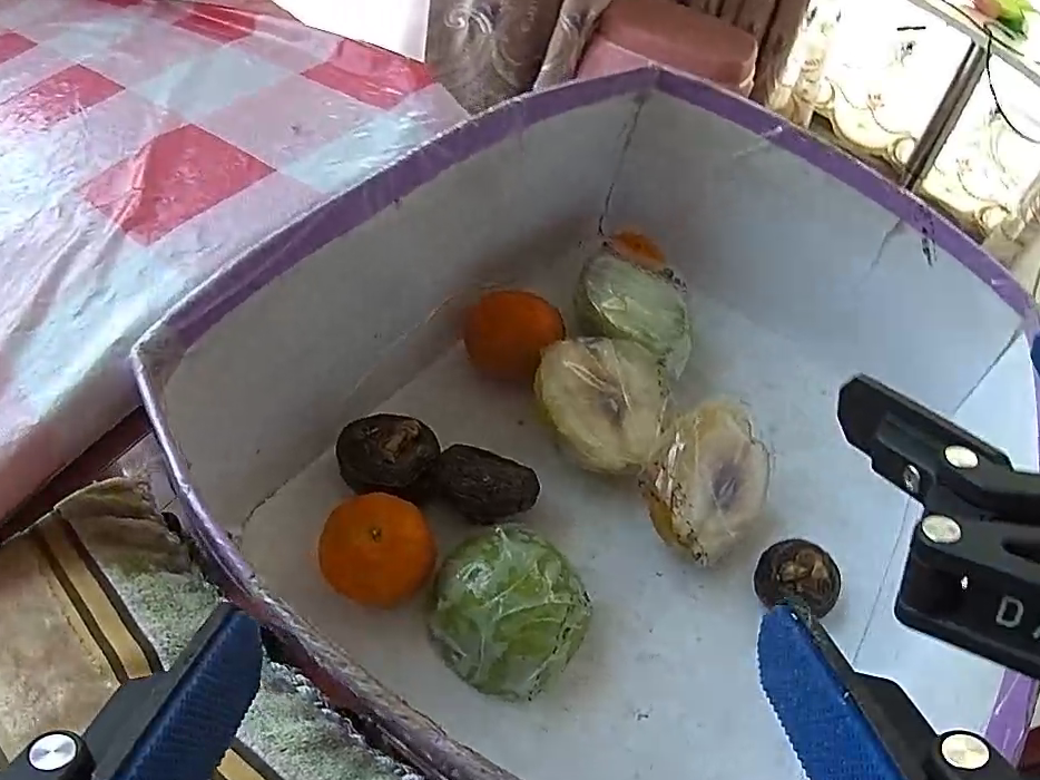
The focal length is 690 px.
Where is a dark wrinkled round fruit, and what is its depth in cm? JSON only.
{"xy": [486, 485], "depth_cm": 25.0}
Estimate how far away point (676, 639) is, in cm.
25.8
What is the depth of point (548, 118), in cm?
28.4
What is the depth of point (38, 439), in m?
0.146
